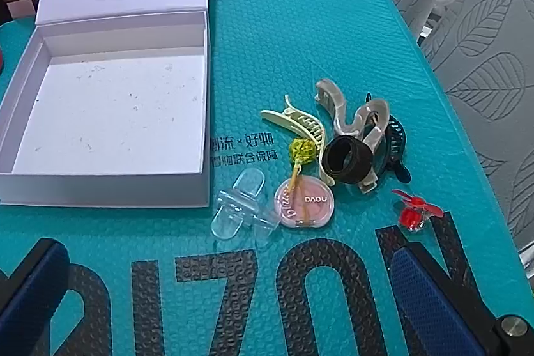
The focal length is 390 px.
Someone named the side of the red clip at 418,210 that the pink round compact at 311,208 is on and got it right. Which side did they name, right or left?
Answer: left
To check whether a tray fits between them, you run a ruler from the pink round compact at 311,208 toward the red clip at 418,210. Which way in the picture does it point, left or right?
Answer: right
